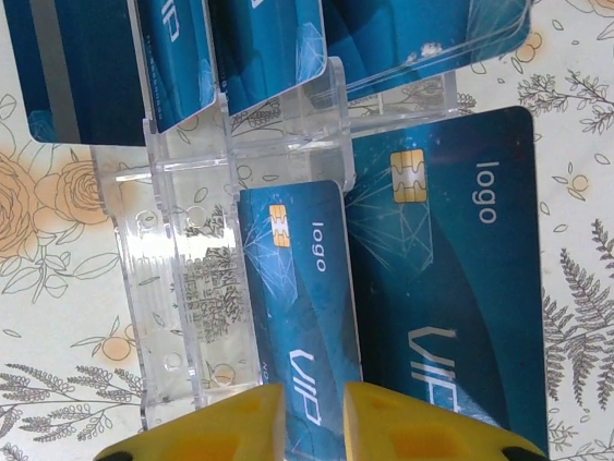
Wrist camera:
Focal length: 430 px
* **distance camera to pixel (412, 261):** 9 cm.
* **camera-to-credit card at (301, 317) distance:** 11 cm.
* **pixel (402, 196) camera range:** 9 cm.
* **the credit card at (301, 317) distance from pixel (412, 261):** 3 cm.
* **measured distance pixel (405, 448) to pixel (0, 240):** 18 cm.
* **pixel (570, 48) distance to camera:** 18 cm.
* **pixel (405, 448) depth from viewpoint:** 7 cm.
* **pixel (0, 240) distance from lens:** 17 cm.
